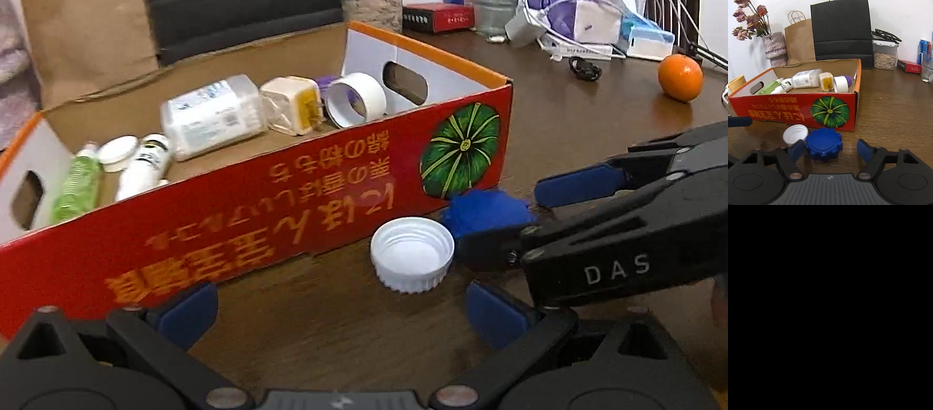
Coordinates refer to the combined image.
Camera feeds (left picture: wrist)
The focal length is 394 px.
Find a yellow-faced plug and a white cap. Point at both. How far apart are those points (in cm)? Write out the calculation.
Yellow-faced plug: pixel (292, 106), depth ≈ 30.4 cm
White cap: pixel (411, 252), depth ≈ 18.4 cm
Gap across the image ≈ 11.9 cm
Depth gap = 30.4 - 18.4 = 12.0 cm
Distance = √(gap across the image² + depth gap²) = √(11.9² + 12.0²) = 16.9 cm
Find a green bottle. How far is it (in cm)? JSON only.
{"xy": [76, 182], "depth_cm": 24.6}
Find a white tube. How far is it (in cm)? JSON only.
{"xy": [144, 169], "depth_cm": 25.6}
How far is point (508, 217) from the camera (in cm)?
19.2
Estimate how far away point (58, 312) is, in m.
0.08
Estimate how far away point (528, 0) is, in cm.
51.2
